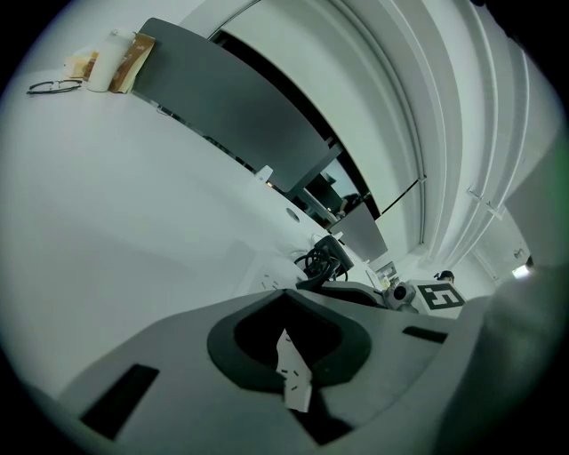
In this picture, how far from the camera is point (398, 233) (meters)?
1.431 m.
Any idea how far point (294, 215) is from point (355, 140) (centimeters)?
65.0 cm.
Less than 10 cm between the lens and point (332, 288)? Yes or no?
No.
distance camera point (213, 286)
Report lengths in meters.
0.124 m.
